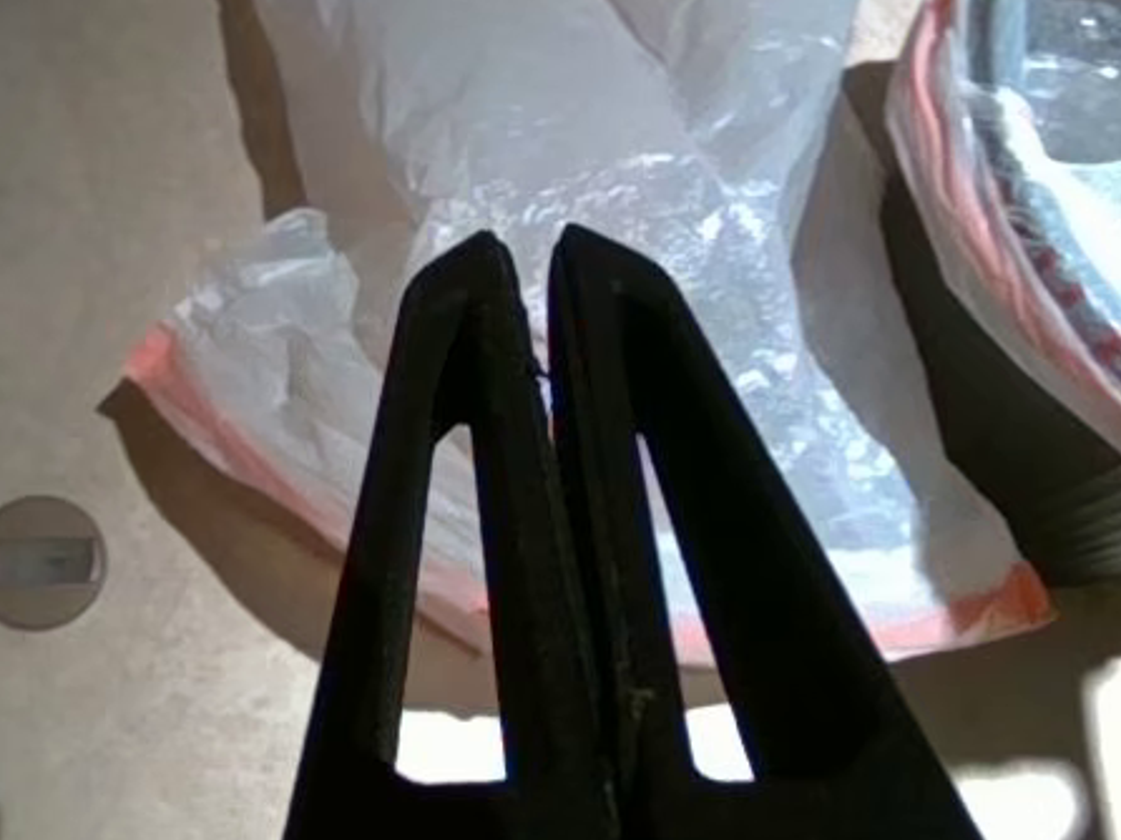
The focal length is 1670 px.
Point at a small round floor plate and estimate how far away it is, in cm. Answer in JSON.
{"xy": [36, 562], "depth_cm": 76.4}
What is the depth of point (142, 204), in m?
0.83
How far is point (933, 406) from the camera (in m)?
0.66
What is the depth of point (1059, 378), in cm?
50.2
